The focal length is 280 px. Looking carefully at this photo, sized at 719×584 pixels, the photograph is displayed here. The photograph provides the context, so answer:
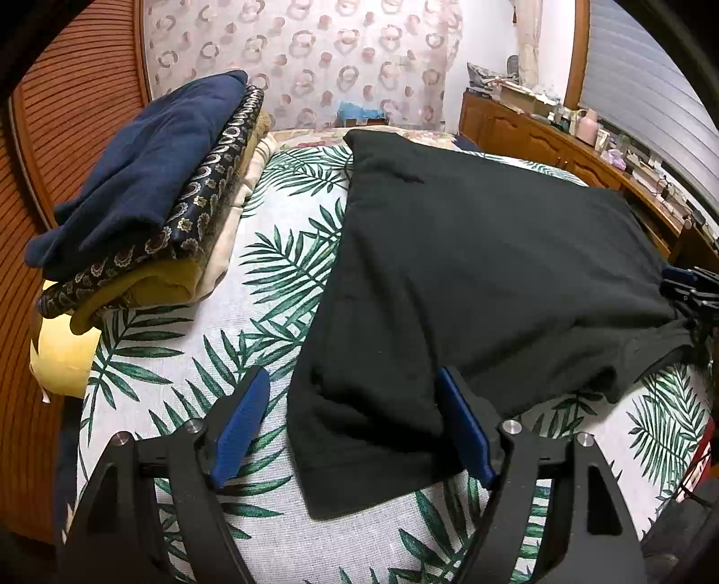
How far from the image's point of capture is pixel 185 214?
11.1 cm

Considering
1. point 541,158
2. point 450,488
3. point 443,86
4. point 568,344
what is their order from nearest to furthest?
point 450,488 < point 568,344 < point 541,158 < point 443,86

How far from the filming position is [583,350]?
4.38 inches

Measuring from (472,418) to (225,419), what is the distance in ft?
0.257

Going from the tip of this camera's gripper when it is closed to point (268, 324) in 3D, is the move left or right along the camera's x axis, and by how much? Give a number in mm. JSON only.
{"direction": "left", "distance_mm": 43}

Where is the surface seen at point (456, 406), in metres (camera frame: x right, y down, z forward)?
(0.036, 0.036, 0.088)

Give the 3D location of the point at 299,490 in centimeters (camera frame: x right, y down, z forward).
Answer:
(-2.1, 7.3, 8.9)

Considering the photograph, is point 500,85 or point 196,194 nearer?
point 196,194

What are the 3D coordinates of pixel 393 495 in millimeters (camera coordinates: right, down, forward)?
(16, 73, 87)

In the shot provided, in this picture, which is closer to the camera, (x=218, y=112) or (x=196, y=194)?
(x=196, y=194)

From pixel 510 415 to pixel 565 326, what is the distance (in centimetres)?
6.3

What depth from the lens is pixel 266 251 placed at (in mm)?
172

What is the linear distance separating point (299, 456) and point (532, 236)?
0.211m

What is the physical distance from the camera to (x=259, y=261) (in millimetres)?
166

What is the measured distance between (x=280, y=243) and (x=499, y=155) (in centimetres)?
195.2

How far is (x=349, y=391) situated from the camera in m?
0.106

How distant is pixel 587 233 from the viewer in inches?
7.87

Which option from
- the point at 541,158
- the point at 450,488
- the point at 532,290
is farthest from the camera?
the point at 541,158

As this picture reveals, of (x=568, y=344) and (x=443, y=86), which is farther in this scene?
(x=443, y=86)

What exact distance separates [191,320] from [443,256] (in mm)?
147

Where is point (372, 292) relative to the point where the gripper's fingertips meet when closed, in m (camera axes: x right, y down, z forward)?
(0.010, -0.040, 0.008)

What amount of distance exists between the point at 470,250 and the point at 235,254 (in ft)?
0.489

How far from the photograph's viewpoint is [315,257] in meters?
0.172

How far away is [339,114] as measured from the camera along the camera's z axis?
5.236 feet

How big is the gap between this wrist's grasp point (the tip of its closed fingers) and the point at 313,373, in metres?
0.023

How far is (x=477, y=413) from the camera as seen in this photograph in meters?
0.079

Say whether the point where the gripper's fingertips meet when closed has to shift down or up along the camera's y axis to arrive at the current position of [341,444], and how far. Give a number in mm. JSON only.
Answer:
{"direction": "down", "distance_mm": 19}
